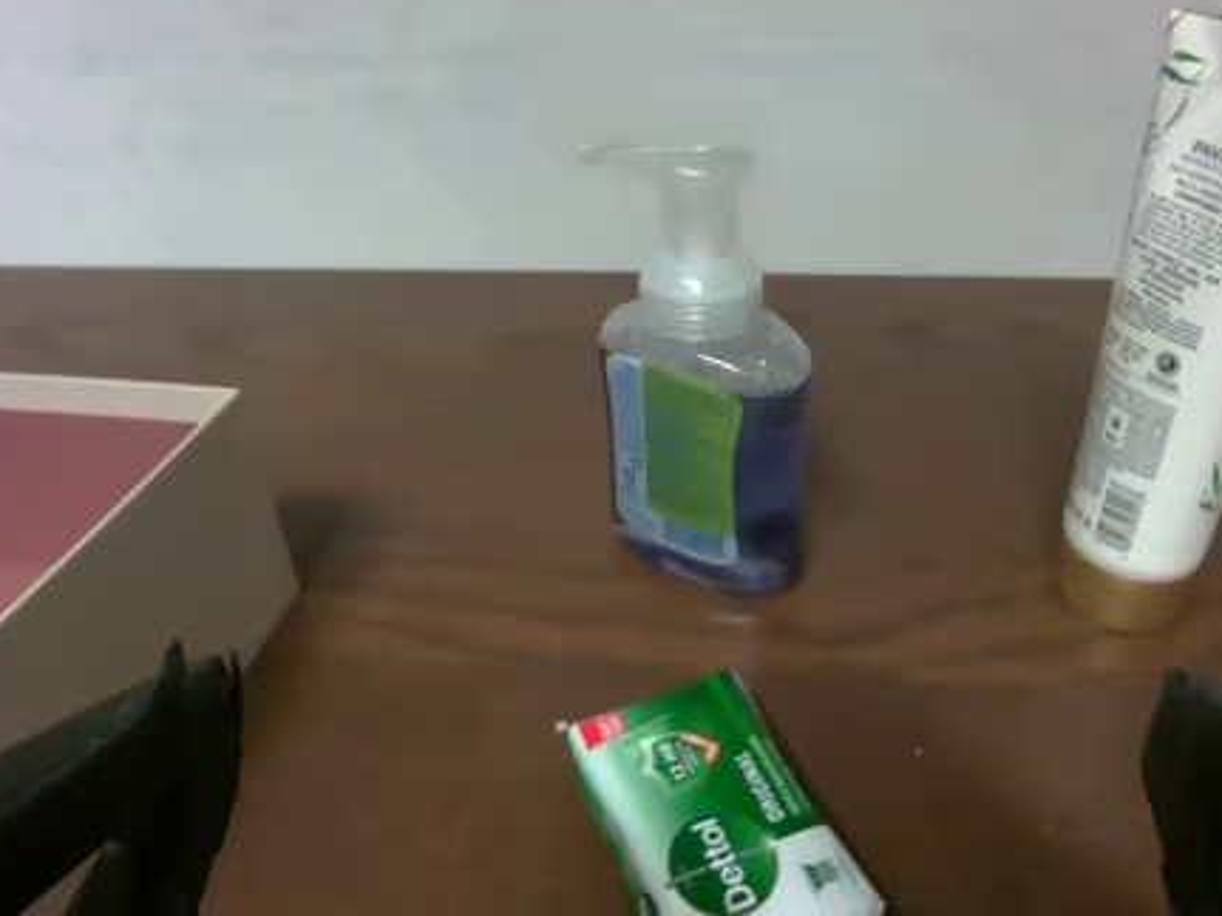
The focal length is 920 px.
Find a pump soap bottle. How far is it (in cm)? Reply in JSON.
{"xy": [698, 406], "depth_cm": 30.9}
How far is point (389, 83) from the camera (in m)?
0.566
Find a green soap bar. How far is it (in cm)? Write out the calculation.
Pixel: (721, 809)
Edge pixels: (622, 861), (802, 783)
Apparent span = sqrt((802 - 622)^2 + (861 - 783)^2) = 196 px
True span: about 5.1 cm
Distance = focal length * true span / apparent span = 920 * 5.1 / 196 = 23.9 cm
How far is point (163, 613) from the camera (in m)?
0.291
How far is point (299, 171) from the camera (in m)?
0.600
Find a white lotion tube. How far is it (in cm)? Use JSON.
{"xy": [1200, 293], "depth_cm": 26.8}
